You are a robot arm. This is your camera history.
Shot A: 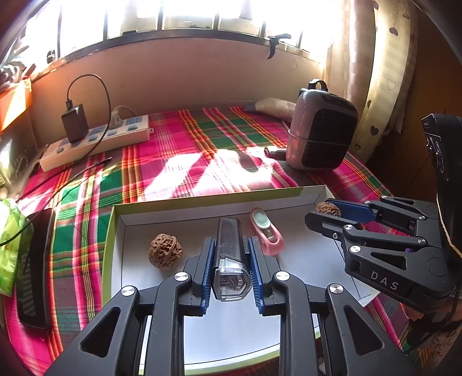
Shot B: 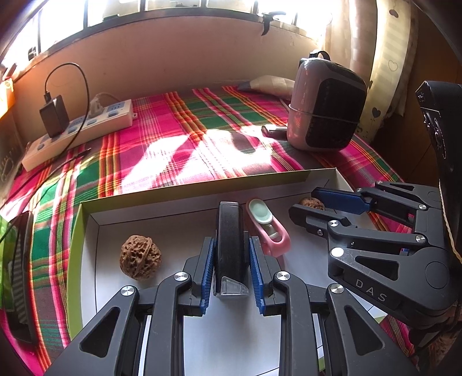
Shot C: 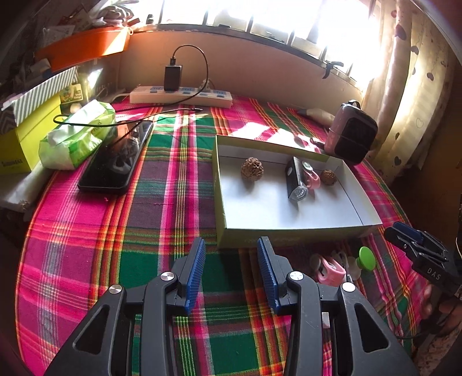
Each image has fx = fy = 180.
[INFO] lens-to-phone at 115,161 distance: 196mm.
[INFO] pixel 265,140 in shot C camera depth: 327mm.
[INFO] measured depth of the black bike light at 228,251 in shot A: 97mm.
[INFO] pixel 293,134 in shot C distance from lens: 389mm.
